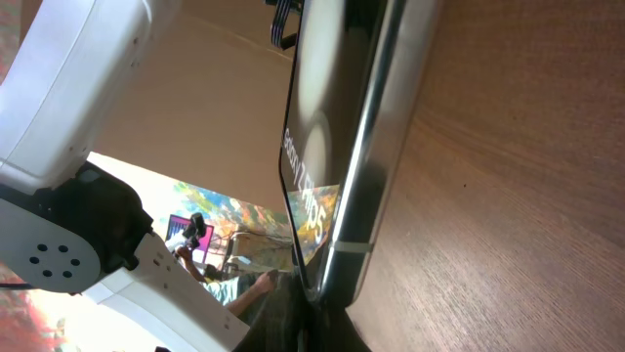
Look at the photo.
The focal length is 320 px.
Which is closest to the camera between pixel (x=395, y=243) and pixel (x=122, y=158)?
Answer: Pixel (x=395, y=243), it seems.
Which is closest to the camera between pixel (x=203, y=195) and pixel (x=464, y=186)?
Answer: Pixel (x=464, y=186), it seems.
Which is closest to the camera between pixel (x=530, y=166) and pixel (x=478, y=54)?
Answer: Pixel (x=530, y=166), it seems.
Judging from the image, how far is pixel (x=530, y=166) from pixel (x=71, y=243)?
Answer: My estimate is 38.0 cm.
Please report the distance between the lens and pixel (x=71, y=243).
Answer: Around 23.4 cm.
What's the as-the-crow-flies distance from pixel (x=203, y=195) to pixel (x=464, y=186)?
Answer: My estimate is 256.7 cm.
